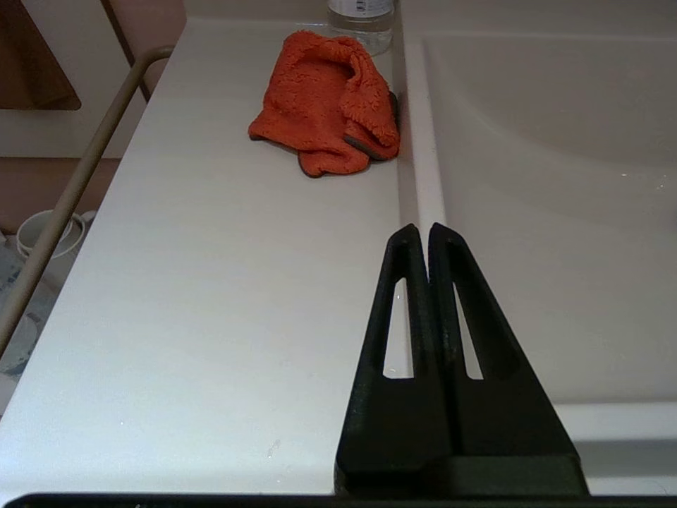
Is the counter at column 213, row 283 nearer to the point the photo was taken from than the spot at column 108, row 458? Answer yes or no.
No

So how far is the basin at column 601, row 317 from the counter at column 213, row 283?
approx 28.5 centimeters

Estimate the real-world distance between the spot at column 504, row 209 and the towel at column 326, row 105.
Just about 17.5 centimeters.

